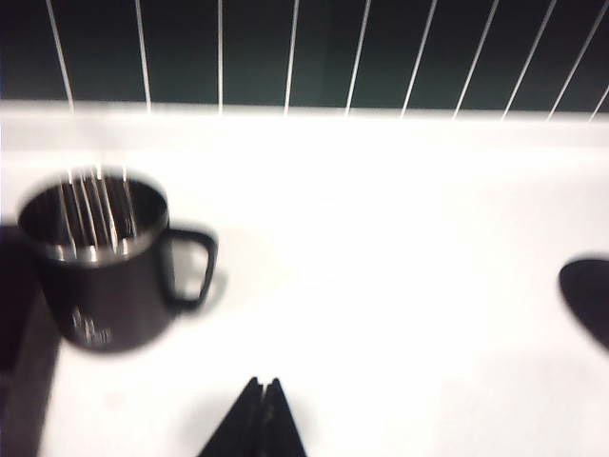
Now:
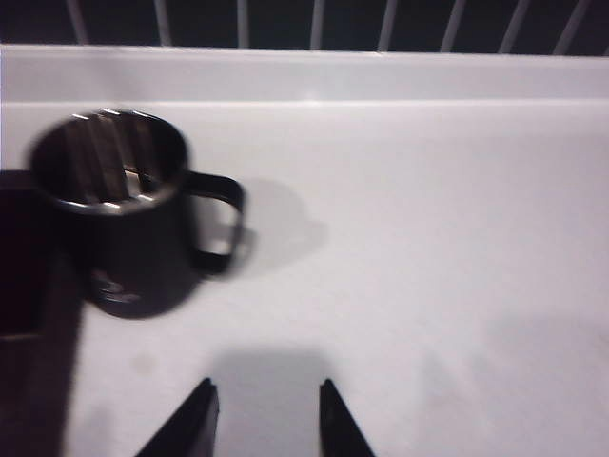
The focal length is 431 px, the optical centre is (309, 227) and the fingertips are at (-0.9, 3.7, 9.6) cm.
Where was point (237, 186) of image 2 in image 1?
[209, 234]
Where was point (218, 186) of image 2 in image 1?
[192, 236]
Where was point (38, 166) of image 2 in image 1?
[26, 222]
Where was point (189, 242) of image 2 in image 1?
[163, 285]
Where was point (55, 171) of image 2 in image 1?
[41, 227]
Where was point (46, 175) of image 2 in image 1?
[32, 230]
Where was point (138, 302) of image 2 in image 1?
[111, 341]
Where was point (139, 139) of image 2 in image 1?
[119, 197]
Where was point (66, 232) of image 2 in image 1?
[48, 282]
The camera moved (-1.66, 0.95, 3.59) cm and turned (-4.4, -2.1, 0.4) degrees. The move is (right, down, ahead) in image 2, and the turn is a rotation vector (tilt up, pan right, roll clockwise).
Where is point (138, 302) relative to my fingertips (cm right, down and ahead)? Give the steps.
In image 1: (111, 341)
Lens distortion: small
With the camera's turn undone = (111, 341) rotated by (4.4, 2.1, -0.4) degrees = (134, 306)
Parallax in x = 134 - 138 = -4 px, too small to triangulate
Depth by eye: about 27.8 cm
Right of the camera = (x - centre x) * depth / focal length = (138 - 309) * 27.8 / 431 = -11.0 cm
Down from the camera = (y - centre y) * depth / focal length = (302 - 227) * 27.8 / 431 = 4.8 cm
Offset = (right, down, depth) - fingertips = (-11.0, 4.8, 27.8) - (-0.9, 3.7, 9.6) = (-10.1, 1.1, 18.2) cm
Between the fingers? no
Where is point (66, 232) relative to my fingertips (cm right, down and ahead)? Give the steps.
In image 1: (48, 282)
Lens distortion: small, but the point shifts too little to triangulate reliably
Depth by eye: about 23.6 cm
Right of the camera = (x - centre x) * depth / focal length = (66 - 309) * 23.6 / 431 = -13.3 cm
Down from the camera = (y - centre y) * depth / focal length = (232 - 227) * 23.6 / 431 = 0.3 cm
Offset = (right, down, depth) - fingertips = (-13.3, 0.3, 23.6) - (-0.9, 3.7, 9.6) = (-12.4, -3.4, 14.0) cm
Between the fingers? no
